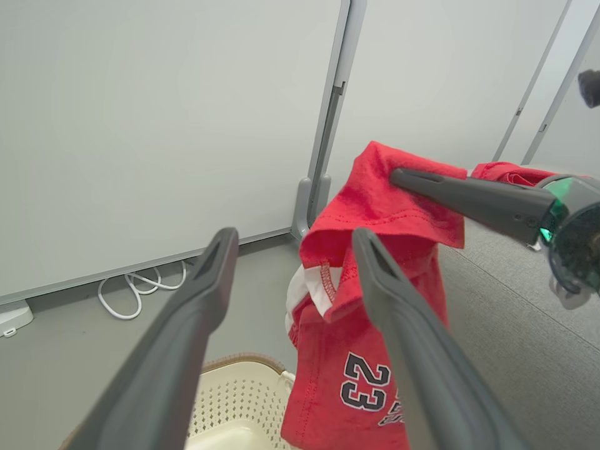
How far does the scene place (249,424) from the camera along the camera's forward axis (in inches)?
19.85

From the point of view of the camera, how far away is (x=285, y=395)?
0.44 metres

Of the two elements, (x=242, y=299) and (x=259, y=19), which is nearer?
(x=259, y=19)

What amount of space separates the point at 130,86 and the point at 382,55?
0.61m

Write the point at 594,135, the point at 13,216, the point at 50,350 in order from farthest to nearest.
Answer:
the point at 594,135
the point at 50,350
the point at 13,216

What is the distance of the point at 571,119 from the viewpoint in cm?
117.5

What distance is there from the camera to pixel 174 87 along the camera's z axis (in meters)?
0.55

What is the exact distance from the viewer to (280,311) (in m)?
0.75

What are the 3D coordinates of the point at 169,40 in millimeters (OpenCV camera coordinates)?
(-224, -316, 509)

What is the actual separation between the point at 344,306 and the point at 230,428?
1.517ft

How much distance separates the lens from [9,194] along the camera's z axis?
49.2 cm

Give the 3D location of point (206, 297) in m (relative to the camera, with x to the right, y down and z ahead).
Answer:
(-0.024, 0.019, 0.079)

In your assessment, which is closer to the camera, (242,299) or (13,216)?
(13,216)

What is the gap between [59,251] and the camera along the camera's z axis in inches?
23.08

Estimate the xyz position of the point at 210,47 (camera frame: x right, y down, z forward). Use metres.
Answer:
(-0.165, -0.328, 0.550)

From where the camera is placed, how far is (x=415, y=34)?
0.80 metres

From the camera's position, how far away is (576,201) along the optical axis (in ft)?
0.41

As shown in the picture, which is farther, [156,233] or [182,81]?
[156,233]

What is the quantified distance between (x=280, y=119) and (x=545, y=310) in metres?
0.61

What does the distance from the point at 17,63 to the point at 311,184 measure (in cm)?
65.5

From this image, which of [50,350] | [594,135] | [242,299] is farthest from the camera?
[594,135]

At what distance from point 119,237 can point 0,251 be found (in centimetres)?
19.0

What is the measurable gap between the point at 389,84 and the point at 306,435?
866 mm
